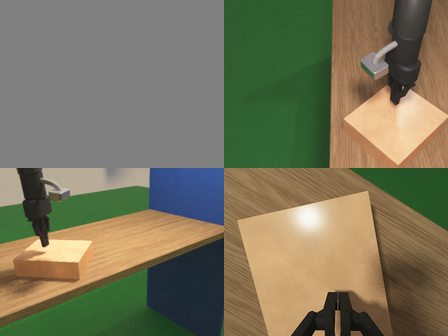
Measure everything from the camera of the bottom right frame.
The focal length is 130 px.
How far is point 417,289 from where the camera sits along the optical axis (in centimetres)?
23.0

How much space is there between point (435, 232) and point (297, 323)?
26.7 centimetres

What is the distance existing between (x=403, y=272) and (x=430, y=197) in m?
0.892

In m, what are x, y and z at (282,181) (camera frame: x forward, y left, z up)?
(0.221, 0.092, 0.122)

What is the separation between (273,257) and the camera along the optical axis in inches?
7.00

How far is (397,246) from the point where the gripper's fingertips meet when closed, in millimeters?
141

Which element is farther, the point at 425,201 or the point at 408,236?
the point at 425,201

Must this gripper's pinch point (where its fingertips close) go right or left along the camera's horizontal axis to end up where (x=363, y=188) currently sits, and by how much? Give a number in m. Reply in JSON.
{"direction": "right", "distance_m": 0.045}

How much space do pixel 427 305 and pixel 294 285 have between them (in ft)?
0.778

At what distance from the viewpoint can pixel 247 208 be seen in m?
0.229

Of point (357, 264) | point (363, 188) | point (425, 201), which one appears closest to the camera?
point (357, 264)

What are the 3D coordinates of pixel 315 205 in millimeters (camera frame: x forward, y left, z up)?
(168, 27, 61)

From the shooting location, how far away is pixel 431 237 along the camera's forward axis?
0.219 metres

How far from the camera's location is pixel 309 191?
0.221 metres

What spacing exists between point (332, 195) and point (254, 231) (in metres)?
0.135

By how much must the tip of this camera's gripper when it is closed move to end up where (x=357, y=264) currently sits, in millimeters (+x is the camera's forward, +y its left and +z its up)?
(17, -26, 37)

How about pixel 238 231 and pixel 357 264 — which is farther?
pixel 238 231

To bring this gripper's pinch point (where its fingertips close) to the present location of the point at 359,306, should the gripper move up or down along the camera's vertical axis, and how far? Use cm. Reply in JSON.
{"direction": "down", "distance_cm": 2.2}

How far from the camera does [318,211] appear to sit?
16.8 cm

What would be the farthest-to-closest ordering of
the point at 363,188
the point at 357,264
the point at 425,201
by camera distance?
the point at 425,201, the point at 363,188, the point at 357,264

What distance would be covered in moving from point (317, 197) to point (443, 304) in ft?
0.969

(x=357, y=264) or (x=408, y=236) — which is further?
(x=408, y=236)

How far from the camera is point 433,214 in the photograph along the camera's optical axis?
2.804 feet

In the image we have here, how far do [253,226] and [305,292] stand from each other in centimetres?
11.6

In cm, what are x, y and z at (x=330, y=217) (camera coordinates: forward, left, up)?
(16.8, 0.7, 4.6)

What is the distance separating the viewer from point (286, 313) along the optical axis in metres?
0.186

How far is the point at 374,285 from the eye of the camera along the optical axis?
175 millimetres
